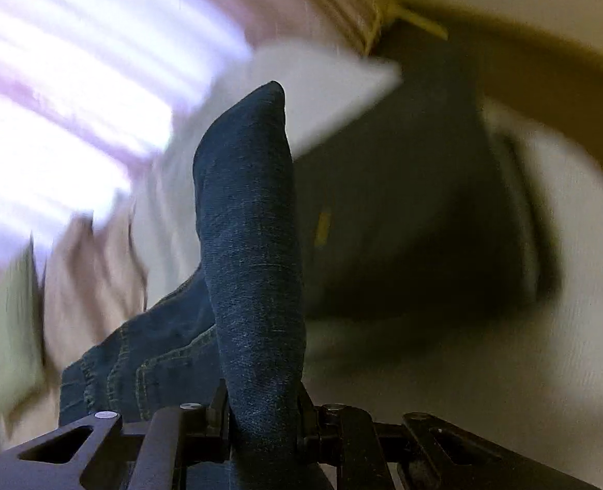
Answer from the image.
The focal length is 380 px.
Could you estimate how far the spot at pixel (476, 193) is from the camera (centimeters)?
Roughly 27 centimeters from the viewpoint.
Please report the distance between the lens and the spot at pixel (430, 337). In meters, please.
0.34 meters, roughly.
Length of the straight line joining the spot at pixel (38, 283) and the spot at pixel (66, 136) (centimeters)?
90 centimeters or so.
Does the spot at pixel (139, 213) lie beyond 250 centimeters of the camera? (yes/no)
no
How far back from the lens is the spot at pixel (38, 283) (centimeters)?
Close to 82 centimeters.
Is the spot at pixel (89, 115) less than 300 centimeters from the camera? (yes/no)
yes
